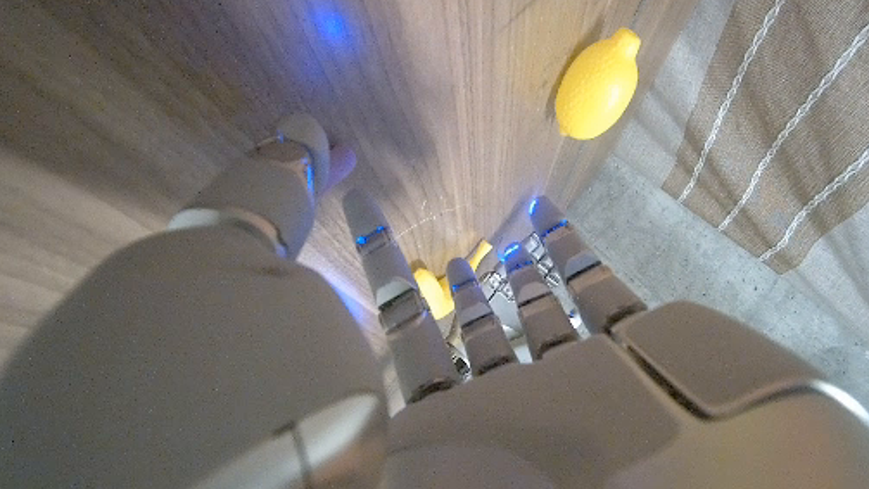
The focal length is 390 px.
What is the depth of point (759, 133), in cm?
63.6
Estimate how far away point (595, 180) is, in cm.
95.0
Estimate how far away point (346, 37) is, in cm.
12.6
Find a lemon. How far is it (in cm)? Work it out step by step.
Position in the image: (603, 73)
Endpoints: (571, 66), (628, 102)
Apparent span = √((628 - 571)² + (102 - 66)²) = 67 px
Actual span ≈ 5.1 cm
Distance = focal length · actual span / apparent span = 390 · 5.1 / 67 = 29.7 cm
